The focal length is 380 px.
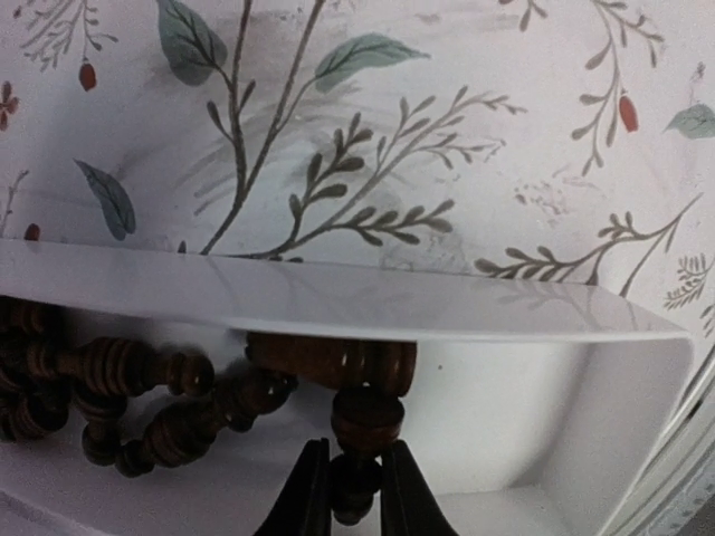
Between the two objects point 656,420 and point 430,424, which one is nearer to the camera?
point 656,420

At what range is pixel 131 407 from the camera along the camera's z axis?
3.82 inches

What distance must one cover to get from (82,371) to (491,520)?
13.2 centimetres

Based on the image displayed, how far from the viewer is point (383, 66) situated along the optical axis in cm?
8.0

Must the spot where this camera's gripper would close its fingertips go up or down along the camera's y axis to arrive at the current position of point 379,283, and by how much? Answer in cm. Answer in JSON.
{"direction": "up", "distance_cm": 4.7}

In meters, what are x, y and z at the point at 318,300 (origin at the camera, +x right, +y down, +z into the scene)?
(-0.006, 0.007, 0.066)

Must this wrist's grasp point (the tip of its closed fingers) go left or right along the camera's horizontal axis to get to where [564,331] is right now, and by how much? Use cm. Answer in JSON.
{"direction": "right", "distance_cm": 3.6}

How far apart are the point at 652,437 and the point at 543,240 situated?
2.41 inches

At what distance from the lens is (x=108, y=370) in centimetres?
8.0

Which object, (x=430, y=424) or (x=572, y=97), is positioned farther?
(x=430, y=424)

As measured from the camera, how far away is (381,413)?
0.079 metres

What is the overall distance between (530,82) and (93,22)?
11.6cm

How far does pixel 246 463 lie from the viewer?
0.105 m

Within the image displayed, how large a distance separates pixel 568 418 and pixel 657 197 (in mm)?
76

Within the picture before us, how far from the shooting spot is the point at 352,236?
3.54 inches

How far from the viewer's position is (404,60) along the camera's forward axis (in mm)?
79

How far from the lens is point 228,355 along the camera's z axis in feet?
0.308

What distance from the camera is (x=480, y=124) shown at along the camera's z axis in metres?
0.084

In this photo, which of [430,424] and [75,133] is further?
[430,424]

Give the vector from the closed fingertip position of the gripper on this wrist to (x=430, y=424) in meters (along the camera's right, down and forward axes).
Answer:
(0.022, -0.004, 0.009)

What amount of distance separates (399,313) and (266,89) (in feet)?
0.191

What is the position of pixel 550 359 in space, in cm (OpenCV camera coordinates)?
(5.7, 2.8, 9.9)

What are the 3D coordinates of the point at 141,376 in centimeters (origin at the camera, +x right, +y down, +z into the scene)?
(-5.4, 2.9, 8.4)

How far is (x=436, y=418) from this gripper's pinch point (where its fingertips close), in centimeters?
2.6

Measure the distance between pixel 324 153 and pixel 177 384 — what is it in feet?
0.218
